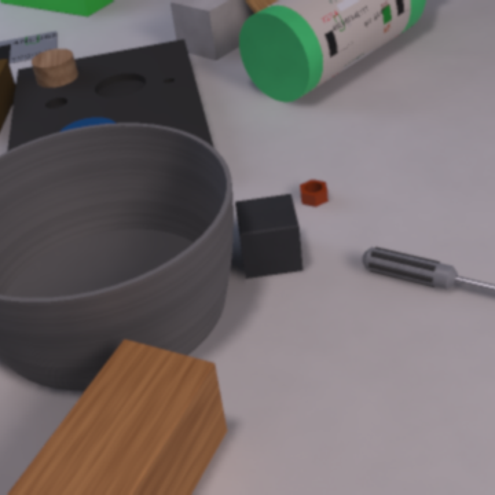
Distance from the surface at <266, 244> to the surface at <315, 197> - 6.9 centimetres
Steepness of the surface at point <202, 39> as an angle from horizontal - 90°
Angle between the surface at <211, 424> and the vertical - 0°
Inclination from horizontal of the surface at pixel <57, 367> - 78°
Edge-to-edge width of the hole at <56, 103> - 1.7 centimetres
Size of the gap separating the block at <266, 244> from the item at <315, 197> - 3.1 centimetres
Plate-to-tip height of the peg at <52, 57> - 1.7 centimetres
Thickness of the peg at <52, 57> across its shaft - 3.3 centimetres
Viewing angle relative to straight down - 52°
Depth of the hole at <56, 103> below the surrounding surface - 0.5 centimetres
